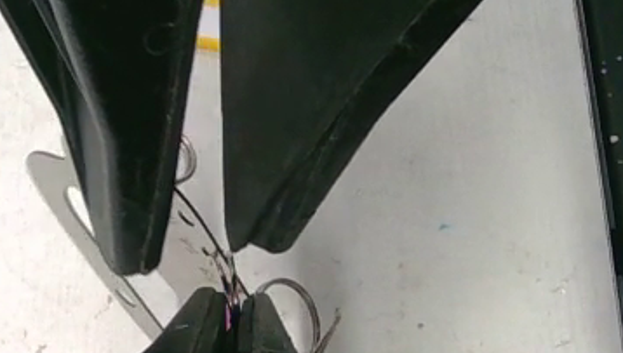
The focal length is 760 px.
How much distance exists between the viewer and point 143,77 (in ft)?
0.26

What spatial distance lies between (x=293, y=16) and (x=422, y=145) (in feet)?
0.54

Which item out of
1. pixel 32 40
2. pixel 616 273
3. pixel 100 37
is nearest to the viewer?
pixel 100 37

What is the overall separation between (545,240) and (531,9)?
0.275 ft

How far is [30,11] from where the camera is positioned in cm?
11.6

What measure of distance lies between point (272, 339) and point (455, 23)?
0.05 meters

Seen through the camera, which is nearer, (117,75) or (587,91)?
(117,75)

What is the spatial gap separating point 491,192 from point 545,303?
41 millimetres

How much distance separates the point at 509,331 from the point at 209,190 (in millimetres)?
114

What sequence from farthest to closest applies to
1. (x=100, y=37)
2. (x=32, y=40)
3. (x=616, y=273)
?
(x=616, y=273) → (x=32, y=40) → (x=100, y=37)

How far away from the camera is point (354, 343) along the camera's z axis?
0.824 ft

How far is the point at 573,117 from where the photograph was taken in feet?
0.86

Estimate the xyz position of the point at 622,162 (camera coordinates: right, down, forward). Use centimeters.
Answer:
(10.1, -0.4, 25.4)

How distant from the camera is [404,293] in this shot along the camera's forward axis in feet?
0.83

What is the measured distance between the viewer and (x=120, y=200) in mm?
100

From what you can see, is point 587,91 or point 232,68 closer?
point 232,68

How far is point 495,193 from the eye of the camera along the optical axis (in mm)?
258

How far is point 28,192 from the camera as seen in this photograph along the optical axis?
29.1cm

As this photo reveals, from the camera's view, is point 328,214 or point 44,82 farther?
point 328,214

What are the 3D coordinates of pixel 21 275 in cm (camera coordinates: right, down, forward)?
(-11.1, 3.8, 28.1)

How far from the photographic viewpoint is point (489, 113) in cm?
26.7

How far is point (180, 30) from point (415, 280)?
19.1cm

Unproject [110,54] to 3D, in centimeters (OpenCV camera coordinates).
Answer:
(-2.0, -1.2, 7.6)
